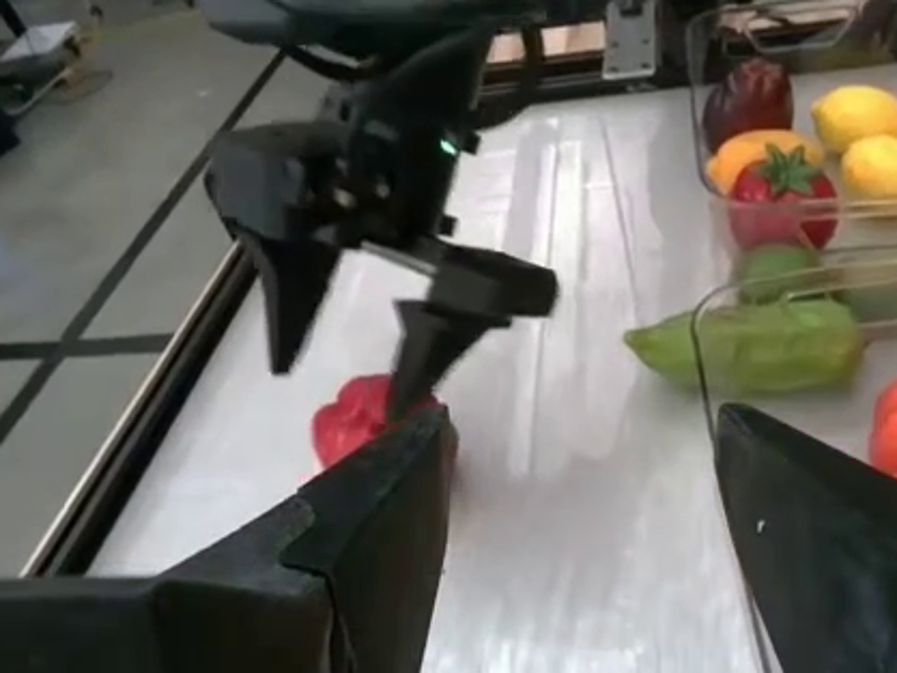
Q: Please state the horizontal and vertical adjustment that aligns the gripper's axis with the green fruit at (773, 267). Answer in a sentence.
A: The gripper should go 13.4 cm to the right and 5.3 cm down.
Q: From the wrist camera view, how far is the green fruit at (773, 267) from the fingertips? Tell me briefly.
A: About 32.2 cm from the green fruit at (773, 267).
